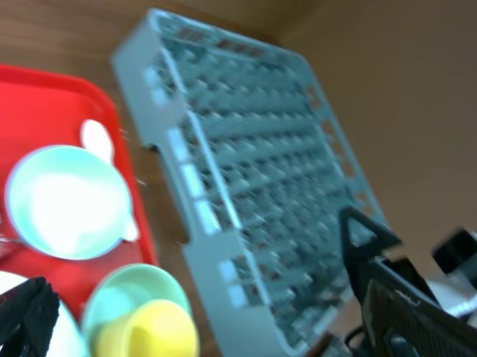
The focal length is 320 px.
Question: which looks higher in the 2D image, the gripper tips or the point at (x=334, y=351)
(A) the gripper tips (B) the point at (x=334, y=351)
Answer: (A) the gripper tips

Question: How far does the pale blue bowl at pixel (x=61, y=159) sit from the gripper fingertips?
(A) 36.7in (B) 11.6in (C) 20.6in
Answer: (B) 11.6in

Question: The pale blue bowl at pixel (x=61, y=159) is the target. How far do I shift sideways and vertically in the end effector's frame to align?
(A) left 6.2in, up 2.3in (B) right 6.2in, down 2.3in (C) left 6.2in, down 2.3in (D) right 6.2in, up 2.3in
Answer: (C) left 6.2in, down 2.3in

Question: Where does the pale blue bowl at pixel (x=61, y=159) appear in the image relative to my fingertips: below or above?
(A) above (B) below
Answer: (A) above

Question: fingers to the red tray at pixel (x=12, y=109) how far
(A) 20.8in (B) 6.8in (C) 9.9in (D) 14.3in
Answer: (D) 14.3in

